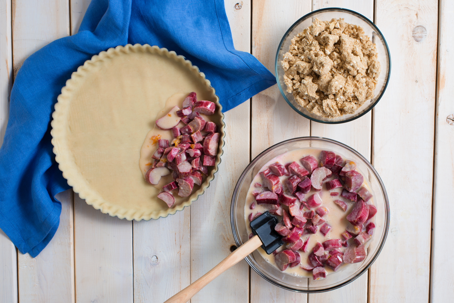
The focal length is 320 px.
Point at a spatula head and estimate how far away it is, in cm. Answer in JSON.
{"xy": [267, 232], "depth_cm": 47.3}
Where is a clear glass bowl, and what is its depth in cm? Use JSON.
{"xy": [344, 270], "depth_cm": 51.8}
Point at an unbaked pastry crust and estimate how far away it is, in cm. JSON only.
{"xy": [121, 126], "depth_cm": 51.7}
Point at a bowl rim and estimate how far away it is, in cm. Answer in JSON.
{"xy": [385, 213], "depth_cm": 51.3}
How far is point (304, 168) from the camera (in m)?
0.497
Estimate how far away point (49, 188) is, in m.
0.532
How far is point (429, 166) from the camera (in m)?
0.550
